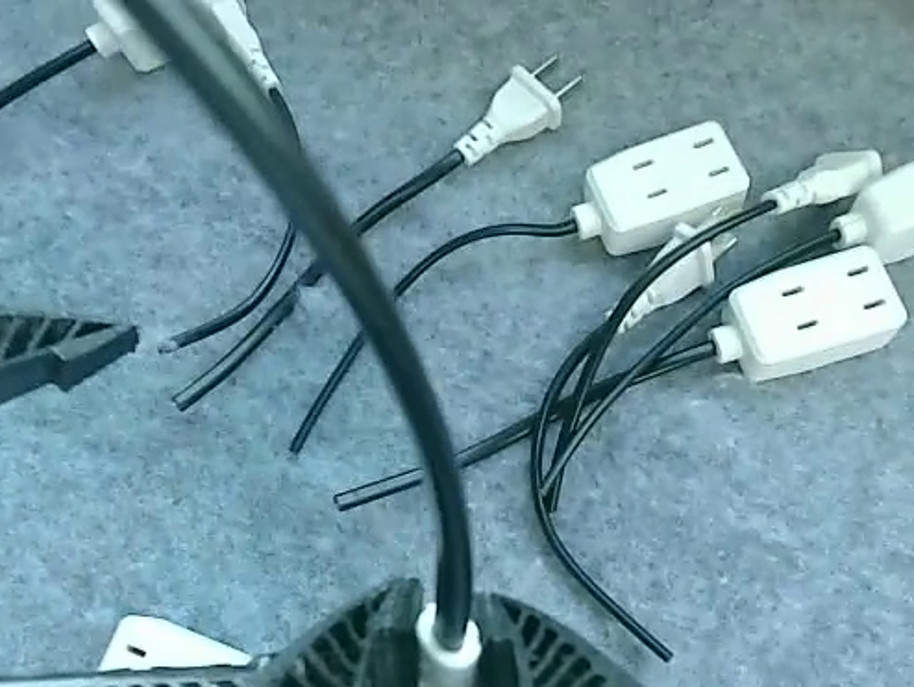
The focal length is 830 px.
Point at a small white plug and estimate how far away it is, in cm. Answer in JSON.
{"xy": [526, 110], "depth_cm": 29.1}
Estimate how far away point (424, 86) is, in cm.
30.8
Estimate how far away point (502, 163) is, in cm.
29.8
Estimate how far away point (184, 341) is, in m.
0.277
